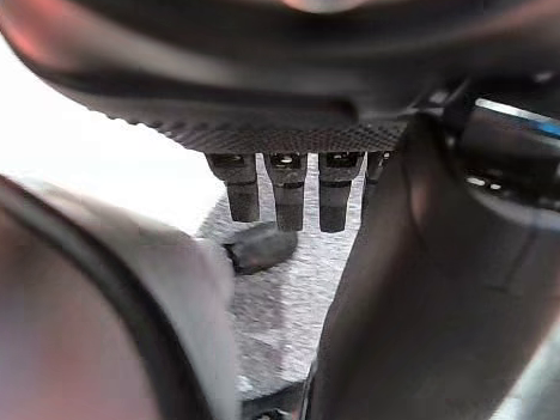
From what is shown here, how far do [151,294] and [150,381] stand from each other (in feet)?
0.065

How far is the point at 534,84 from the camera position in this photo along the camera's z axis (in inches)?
2.14

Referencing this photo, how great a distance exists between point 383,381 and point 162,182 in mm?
591

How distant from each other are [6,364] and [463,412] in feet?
0.439

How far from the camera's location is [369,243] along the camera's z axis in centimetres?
7.2

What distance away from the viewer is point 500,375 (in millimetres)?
60

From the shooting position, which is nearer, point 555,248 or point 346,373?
point 555,248

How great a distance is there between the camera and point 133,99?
0.226ft

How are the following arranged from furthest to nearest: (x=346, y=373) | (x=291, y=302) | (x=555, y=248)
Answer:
(x=291, y=302) → (x=346, y=373) → (x=555, y=248)

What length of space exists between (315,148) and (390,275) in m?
0.036

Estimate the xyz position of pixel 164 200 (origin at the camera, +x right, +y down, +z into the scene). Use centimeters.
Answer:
(-18.7, -1.4, 61.2)

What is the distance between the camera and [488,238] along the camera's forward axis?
5.3 cm

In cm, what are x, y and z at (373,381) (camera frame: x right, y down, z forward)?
(1.9, 3.4, 6.9)

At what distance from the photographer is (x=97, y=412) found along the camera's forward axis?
0.086 m

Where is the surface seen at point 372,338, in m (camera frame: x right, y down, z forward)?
(0.019, 0.026, 0.069)

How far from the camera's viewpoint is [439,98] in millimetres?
61

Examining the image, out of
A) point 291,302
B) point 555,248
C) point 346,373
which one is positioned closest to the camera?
point 555,248

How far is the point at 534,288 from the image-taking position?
5.3 centimetres

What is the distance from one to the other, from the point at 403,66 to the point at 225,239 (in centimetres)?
56.0

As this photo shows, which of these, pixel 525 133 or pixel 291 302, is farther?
pixel 291 302

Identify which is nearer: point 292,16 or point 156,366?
point 292,16

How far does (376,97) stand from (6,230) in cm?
8.8

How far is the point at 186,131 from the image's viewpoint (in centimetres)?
8.1
